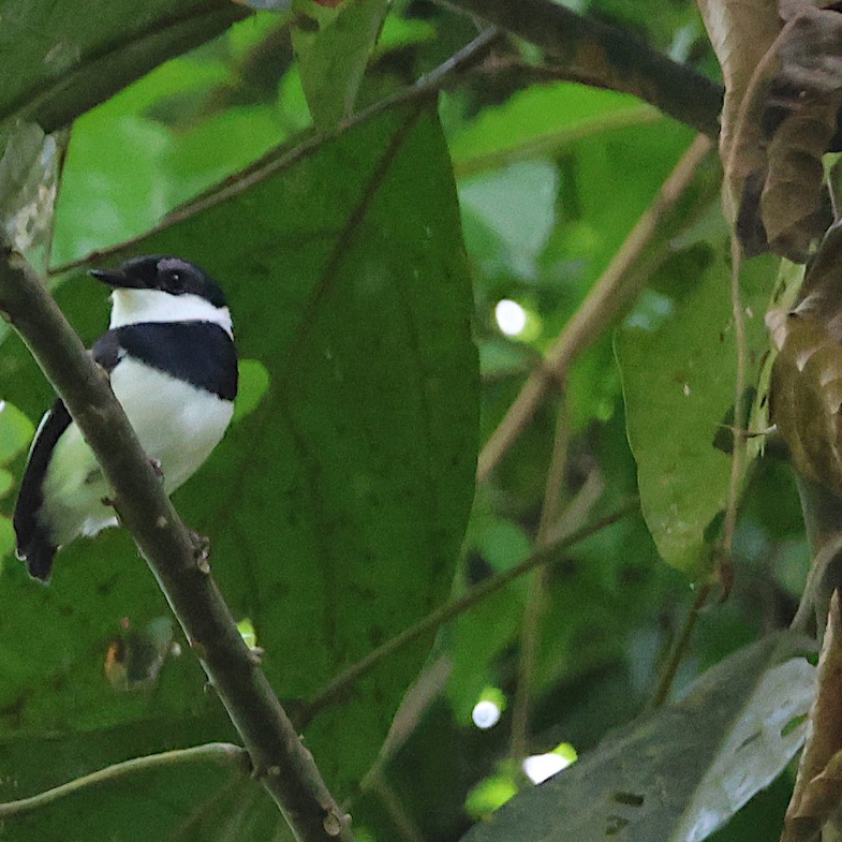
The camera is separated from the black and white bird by 71.9 cm.
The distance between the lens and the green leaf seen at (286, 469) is 64.9 cm.
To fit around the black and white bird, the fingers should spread 4.5 cm.
